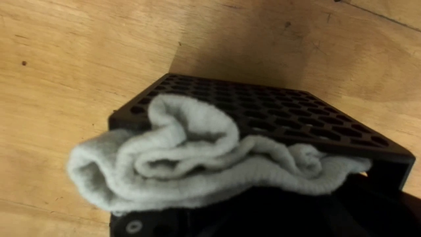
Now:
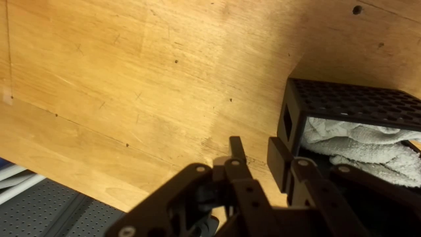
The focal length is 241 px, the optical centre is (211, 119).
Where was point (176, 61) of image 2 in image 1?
[24, 63]
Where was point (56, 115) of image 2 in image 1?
out of view
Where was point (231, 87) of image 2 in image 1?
[111, 93]
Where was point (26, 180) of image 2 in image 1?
out of view
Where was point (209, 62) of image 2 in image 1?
[73, 61]
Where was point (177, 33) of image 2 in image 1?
[16, 21]
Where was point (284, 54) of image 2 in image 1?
[174, 43]
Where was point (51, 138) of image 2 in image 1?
out of view
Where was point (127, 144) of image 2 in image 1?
out of view
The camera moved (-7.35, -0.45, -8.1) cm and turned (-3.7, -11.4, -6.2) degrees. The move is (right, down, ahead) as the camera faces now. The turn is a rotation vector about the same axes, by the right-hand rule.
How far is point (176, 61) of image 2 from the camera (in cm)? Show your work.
In image 1: (24, 63)
Lens distortion: small
With the camera's turn undone = (24, 63) rotated by (3.7, 11.4, 6.2) degrees = (96, 38)
Disparity in x = 96 - 176 = -80 px
Pixels from centre = 96 - 211 = -115 px
Depth = (focal length * move right - pixels from centre * move ahead) / disparity = (241 * (-7.35) - (-115) * (-8.1)) / (-80) = (-1771.35 - 931.5) / (-80) = -2702.85 / (-80) = 33.8 cm
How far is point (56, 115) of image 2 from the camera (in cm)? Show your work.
In image 1: out of view, so can't triangulate
Depth ≈ 42.0 cm
